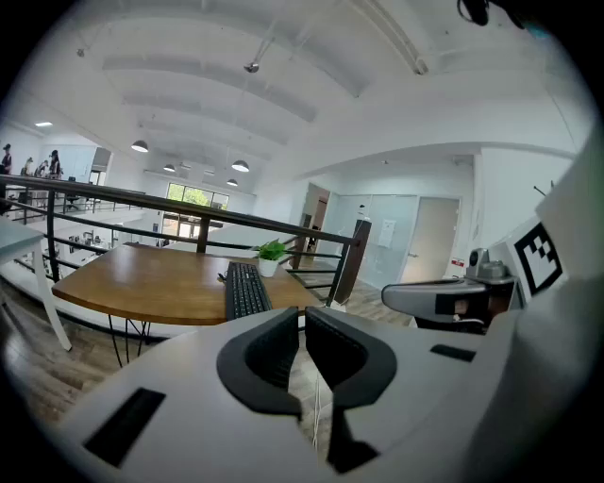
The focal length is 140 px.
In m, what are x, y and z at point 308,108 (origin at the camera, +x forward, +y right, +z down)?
(2.529, 0.170, -2.872)

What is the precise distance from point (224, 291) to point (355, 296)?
2583mm

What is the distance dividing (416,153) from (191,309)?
7.464 feet

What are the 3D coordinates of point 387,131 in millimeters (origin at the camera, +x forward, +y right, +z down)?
(1447, 1146, -1402)

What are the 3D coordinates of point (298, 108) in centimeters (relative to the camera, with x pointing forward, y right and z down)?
(253.5, -4.0, -290.9)

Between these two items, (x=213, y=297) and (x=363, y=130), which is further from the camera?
(x=363, y=130)

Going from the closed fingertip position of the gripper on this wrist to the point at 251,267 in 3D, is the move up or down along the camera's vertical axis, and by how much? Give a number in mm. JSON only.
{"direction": "down", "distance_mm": 94}

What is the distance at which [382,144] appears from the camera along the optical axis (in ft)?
4.999

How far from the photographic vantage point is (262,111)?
9.142 feet

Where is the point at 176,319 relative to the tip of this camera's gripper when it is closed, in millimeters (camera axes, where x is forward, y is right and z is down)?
(163, -333, 163)

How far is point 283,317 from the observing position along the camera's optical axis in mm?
86

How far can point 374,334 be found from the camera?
6.1 cm

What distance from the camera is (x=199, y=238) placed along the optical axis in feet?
2.690

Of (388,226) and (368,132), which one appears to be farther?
(388,226)

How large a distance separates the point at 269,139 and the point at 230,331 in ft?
16.221

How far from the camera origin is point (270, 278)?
0.709 m

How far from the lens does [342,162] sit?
2.171 meters

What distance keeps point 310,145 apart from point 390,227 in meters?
2.767

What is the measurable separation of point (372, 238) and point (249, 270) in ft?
11.919

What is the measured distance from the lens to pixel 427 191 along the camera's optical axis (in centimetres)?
247.3

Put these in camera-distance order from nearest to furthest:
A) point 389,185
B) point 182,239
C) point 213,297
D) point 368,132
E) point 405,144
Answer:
point 213,297 → point 182,239 → point 405,144 → point 368,132 → point 389,185

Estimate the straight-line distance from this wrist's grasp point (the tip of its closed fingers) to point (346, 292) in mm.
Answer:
1903

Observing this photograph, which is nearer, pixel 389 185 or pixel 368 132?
pixel 368 132

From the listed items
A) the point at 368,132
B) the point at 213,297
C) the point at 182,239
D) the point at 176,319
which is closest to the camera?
the point at 176,319

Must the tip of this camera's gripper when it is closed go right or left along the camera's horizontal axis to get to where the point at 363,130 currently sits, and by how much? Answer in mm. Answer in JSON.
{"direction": "right", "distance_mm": 958}

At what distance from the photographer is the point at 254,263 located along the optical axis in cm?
85.6

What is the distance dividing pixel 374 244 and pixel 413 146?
268.7 cm
